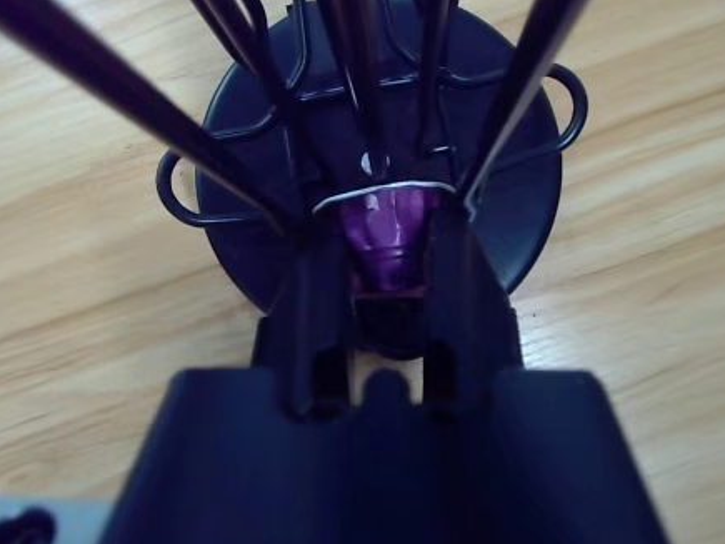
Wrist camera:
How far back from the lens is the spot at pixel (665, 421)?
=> 0.142 m
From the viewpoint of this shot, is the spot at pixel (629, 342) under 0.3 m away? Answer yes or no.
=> yes
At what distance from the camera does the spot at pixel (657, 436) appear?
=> 0.142 m
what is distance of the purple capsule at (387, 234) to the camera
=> 0.107 m
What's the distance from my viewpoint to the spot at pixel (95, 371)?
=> 0.160 m
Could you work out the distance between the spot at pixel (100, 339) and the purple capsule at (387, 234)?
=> 0.107 m
